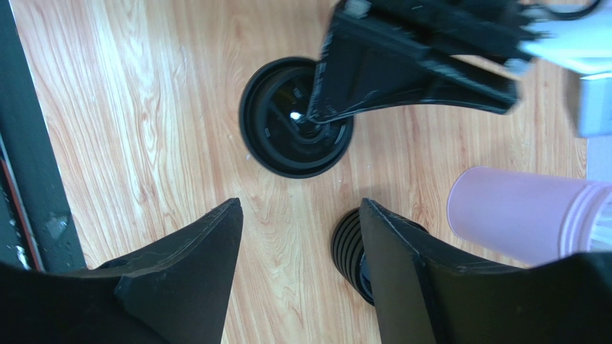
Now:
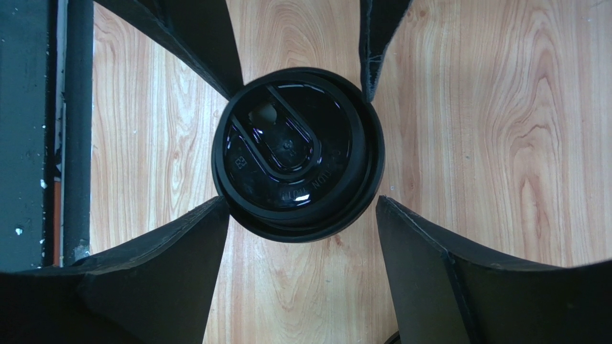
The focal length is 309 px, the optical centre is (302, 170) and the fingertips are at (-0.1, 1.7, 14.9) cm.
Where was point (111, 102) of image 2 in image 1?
[55, 70]
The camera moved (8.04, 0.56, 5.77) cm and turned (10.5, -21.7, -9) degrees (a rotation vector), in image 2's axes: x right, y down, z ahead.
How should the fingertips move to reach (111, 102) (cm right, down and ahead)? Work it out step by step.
Same point in image 1: (55, 70)
Lens distortion: small
Corrected for the turn = (55, 70) rotated by (-10.5, 21.7, 9) degrees = (224, 121)
Disparity in x = 224 - 111 = 113 px
Pixels from centre = 224 - 302 = -78 px
Depth = (focal length * move right - pixels from centre * move ahead) / disparity = (309 * 8.04 - (-78) * 5.77) / 113 = (2484.36 - (-450.06)) / 113 = 2934.42 / 113 = 26.0 cm
Right of the camera ≈ -16.3 cm
Down from the camera ≈ -5.8 cm
From the fingertips = (right, down, depth) - fingertips = (-16.3, -5.8, 26.0) - (-0.1, 1.7, 14.9) = (-16.2, -7.5, 11.1) cm
Between the fingers? no
